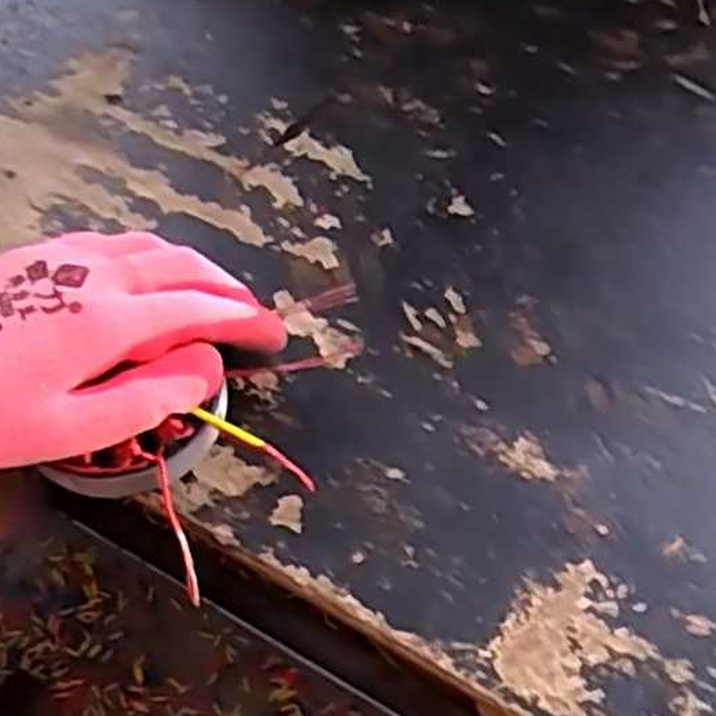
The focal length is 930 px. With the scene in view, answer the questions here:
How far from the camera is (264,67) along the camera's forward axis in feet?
1.580

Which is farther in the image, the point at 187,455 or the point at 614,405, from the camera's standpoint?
the point at 614,405

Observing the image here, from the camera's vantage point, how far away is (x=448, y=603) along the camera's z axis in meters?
0.366

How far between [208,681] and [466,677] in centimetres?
59.1

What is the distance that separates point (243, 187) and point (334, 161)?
0.151 feet

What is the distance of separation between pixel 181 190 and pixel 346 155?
83mm

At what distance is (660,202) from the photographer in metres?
0.459

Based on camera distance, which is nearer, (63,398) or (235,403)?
(63,398)

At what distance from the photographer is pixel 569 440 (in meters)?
0.400

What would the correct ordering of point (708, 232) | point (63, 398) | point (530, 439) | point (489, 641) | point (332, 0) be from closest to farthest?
point (63, 398)
point (489, 641)
point (530, 439)
point (708, 232)
point (332, 0)

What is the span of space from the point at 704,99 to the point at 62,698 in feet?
2.464

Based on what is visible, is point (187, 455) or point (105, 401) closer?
point (105, 401)

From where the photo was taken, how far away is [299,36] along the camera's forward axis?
492 millimetres

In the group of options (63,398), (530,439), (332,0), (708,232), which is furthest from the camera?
(332,0)

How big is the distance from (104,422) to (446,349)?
16.0cm

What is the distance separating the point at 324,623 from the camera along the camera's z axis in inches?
29.16

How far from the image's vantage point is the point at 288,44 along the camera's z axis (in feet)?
1.604

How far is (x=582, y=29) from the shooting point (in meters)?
0.500

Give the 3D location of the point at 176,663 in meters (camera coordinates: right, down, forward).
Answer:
(-0.177, 0.299, 0.887)

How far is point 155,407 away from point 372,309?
12.4 centimetres

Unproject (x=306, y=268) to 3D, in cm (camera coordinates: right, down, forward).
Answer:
(-2.4, -4.1, 43.1)

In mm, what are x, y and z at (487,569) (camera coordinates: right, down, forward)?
(51, 85, 373)

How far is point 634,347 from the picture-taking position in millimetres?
423
